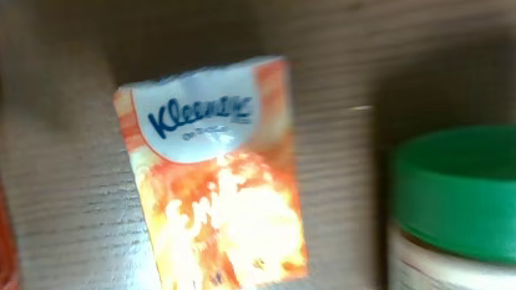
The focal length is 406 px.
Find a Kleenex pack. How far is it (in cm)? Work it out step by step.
Location: (215, 174)
Endpoints: (141, 202), (296, 169)
Apparent size = √((296 − 141)² + (202 − 169)²) = 158 px
Physical size ≈ 4.6 cm
Depth = focal length × physical size ÷ apparent size = 406 × 4.6 ÷ 158 = 11.8 cm
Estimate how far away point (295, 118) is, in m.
0.14
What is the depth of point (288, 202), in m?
0.12
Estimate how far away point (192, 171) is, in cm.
11.4
